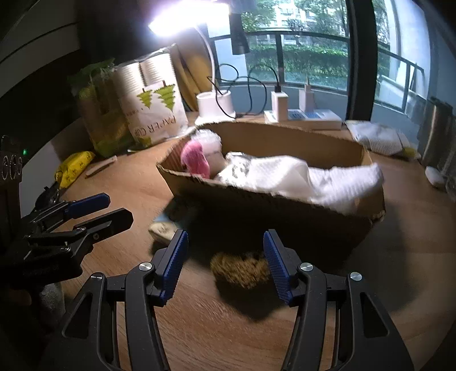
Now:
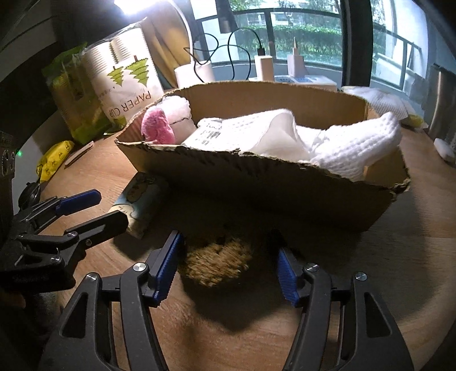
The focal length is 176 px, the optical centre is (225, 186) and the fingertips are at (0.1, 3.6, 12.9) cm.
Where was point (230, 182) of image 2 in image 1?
[260, 211]
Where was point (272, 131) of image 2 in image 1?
[291, 176]
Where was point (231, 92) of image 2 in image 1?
[254, 132]
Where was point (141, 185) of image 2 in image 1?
[180, 207]
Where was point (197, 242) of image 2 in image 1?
[237, 257]
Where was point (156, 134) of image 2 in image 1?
[196, 166]
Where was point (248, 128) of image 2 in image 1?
[272, 170]
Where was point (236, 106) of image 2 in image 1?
[258, 143]
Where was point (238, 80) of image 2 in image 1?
[260, 121]
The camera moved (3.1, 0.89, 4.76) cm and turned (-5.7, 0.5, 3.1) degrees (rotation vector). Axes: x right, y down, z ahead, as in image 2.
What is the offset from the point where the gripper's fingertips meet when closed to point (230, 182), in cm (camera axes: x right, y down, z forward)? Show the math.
In image 1: (260, 211)
Lens distortion: small
With the camera's turn undone = (260, 211) rotated by (5.7, -0.5, -3.1) degrees = (259, 191)
Parallax in x = 259 − 230 = 29 px
Pixels from centre = 259 − 225 = 34 px
Depth = (focal length × move right − pixels from centre × move ahead) ÷ parallax = (176 × 3.1 − 34 × 4.76) ÷ 29 = (545.6 − 161.84) ÷ 29 = 383.76 ÷ 29 = 13.2 cm
Right of the camera = (x − centre x) × depth ÷ focal length = (230 − 225) × 13.2 ÷ 176 = 0.4 cm
Down from the camera = (y − centre y) × depth ÷ focal length = (182 − 186) × 13.2 ÷ 176 = -0.3 cm
From the fingertips = (right, down, depth) − fingertips = (0.4, -0.3, 13.2) − (0.1, 3.6, 12.9) = (0.3, -3.9, 0.3) cm
If I closed now, would that point be between the fingertips? no
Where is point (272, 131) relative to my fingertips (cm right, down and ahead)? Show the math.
In image 1: (291, 176)
Lens distortion: too large to triangulate
Depth by eye ≈ 11.7 cm
Right of the camera ≈ 3.3 cm
Down from the camera ≈ -3.9 cm
From the fingertips = (right, down, depth) − fingertips = (3.3, -3.9, 11.7) − (0.1, 3.6, 12.9) = (3.2, -7.5, -1.2) cm
If I closed now, would that point be between the fingertips? no
